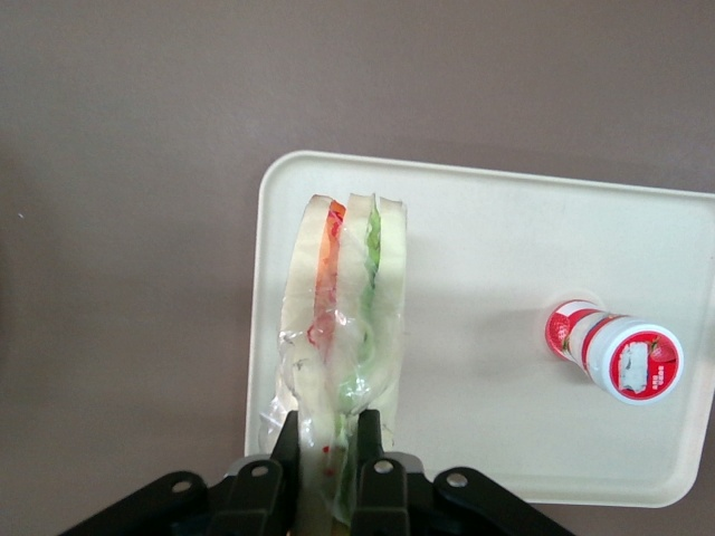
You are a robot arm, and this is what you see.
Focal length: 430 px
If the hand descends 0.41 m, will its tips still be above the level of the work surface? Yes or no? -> no
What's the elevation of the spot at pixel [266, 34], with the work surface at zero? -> 0.000 m
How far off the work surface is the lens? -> 0.331 m
